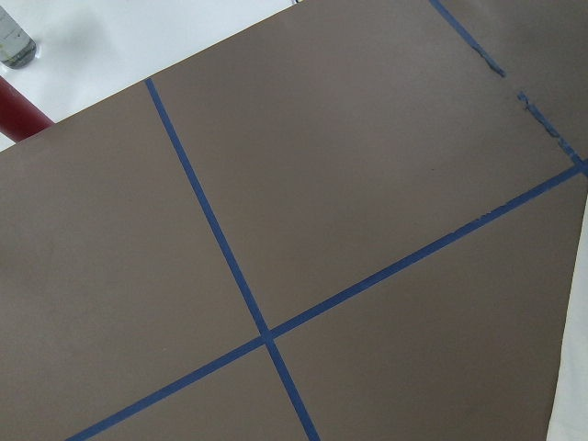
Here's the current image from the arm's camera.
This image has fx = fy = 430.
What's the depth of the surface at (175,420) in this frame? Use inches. 17.4
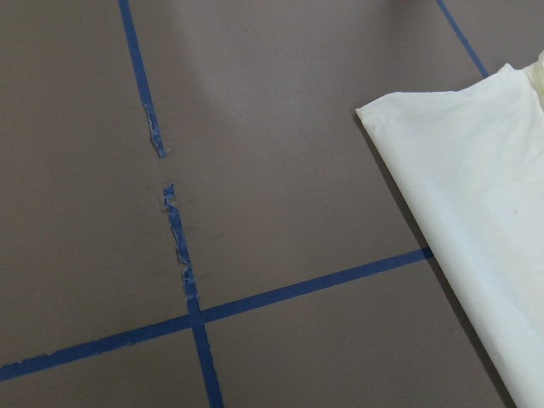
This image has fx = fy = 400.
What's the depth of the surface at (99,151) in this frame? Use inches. 13.4
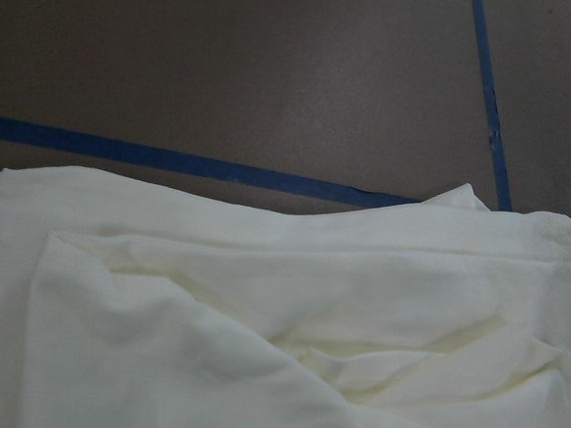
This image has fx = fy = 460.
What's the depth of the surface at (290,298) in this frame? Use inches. 7.8
